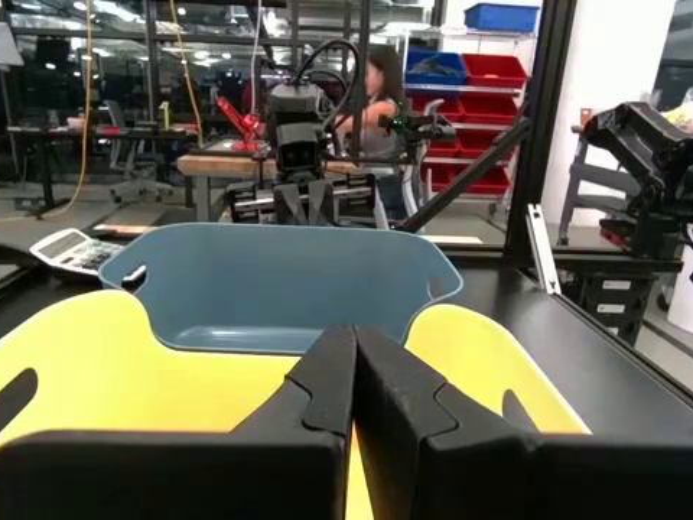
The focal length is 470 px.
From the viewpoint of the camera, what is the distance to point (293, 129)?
54.4 cm

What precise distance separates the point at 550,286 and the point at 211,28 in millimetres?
3244

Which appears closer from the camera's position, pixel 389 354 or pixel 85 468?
pixel 85 468

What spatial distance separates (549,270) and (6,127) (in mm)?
4063

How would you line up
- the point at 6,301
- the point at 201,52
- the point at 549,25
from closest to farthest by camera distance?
the point at 6,301, the point at 549,25, the point at 201,52

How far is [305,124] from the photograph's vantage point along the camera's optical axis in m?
0.55

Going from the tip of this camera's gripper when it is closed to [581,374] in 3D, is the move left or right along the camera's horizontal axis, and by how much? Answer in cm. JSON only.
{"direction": "right", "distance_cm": 22.8}

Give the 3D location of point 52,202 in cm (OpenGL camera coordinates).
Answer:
(-231.0, 44.9, -348.6)

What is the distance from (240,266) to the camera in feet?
1.73

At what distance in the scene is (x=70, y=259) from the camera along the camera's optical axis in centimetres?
60.1

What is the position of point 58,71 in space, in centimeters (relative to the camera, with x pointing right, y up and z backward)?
(-212.0, 138.9, -326.8)

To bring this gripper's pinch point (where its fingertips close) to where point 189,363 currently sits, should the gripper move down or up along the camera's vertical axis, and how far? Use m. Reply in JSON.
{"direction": "down", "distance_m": 0.049}

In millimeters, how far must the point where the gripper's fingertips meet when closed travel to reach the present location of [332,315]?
403

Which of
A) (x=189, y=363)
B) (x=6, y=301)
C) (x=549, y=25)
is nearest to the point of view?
(x=189, y=363)

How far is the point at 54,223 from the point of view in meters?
3.11

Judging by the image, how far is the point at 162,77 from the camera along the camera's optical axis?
10.261 ft

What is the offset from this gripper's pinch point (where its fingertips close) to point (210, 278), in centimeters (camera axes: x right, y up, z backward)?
(-15.9, -0.1, -42.0)

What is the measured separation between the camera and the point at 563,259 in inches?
33.65

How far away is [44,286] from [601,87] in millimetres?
3147

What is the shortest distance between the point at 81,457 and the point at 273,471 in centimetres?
1.5

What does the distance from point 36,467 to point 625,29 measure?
3424 mm

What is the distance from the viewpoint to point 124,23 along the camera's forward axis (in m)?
3.26

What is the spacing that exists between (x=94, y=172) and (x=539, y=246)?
3.82 meters

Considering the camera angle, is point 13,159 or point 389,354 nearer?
point 389,354

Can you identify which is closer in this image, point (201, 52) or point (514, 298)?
point (514, 298)

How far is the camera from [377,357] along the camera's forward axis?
0.09 meters

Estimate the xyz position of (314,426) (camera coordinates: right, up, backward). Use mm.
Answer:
(-4, -22, -60)
